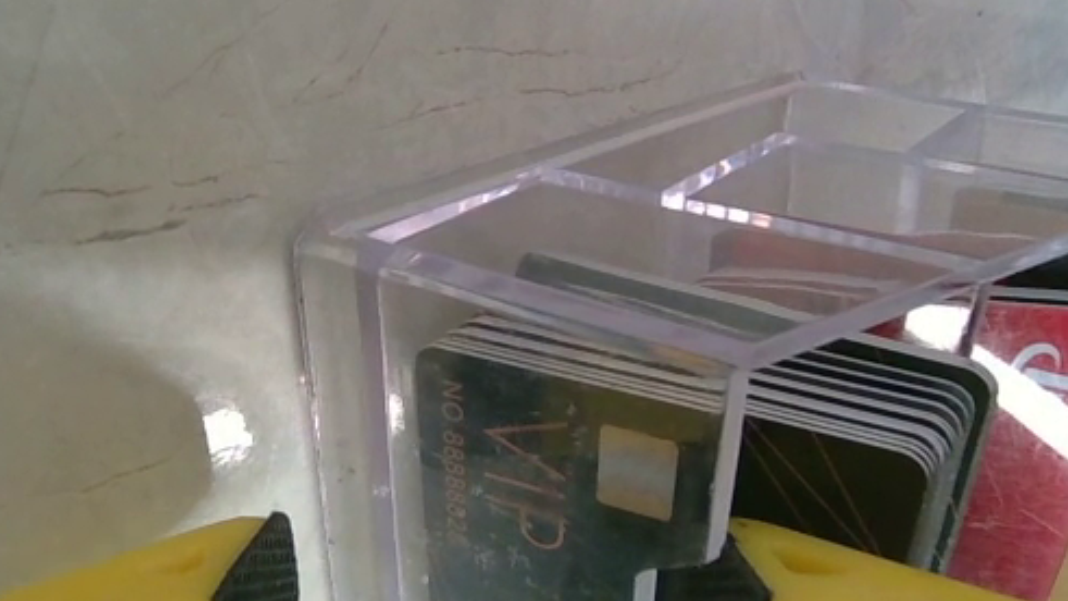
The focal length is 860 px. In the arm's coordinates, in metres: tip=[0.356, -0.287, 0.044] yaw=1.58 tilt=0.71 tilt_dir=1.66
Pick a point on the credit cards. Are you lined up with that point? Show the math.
Credit cards: at (560, 477)
Where the gripper would land, going straight down: (402, 491)
Gap right in the picture ≈ 0.007 m
Gap up in the picture ≈ 0.010 m
Picture right, in the arm's axes = (cos(yaw), sin(yaw)) = (cos(1.58), sin(1.58)) = (-0.009, 1.000)
Picture up, in the arm's axes = (-sin(yaw), cos(yaw)) = (-1.000, -0.009)
Move = gap right · picture right + gap up · picture up = 0.007 · (-0.009, 1.000) + 0.010 · (-1.000, -0.009) = (-0.010, 0.007) m
New position = tip + move = (0.356, -0.287) + (-0.010, 0.007) = (0.346, -0.280) m
Length of the move = √((-0.010)² + 0.007²) = 0.012 m
Lined up (within 0.02 m)? 0.012 < 0.02, so yes
